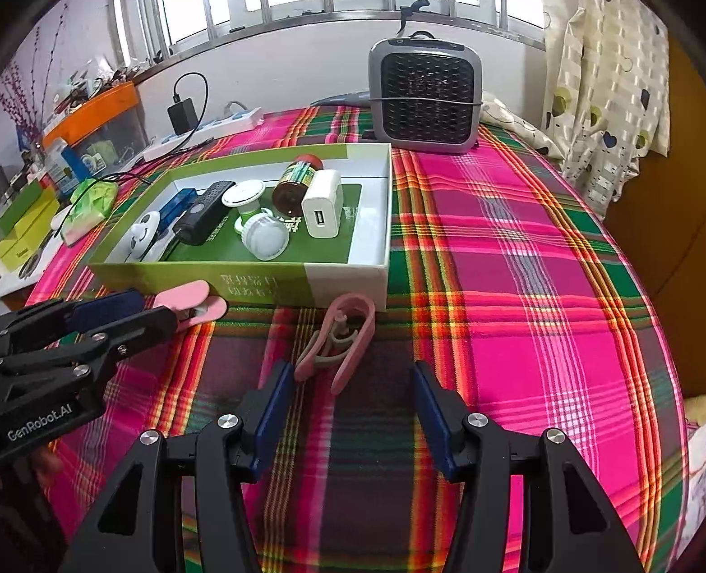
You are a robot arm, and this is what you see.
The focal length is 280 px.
<question>I'm trying to tell which is farther from the camera, the cloth at (508, 275) or the point at (142, 400).</question>
<answer>The cloth at (508, 275)</answer>
<question>Is the point at (184, 470) farther from the camera than the point at (458, 88), or is it the other way around?</question>
<answer>The point at (458, 88)</answer>
<question>which is deeper the point at (269, 199) or the point at (372, 245)</question>
<answer>The point at (269, 199)</answer>
<question>whether the point at (228, 226) is farther from the viewer than the point at (456, 162)
Answer yes or no.</question>
<answer>No</answer>
<question>Report the point-to-point distance between the point at (458, 88) and the cloth at (508, 275). [metres]</question>
<answer>0.195 meters</answer>
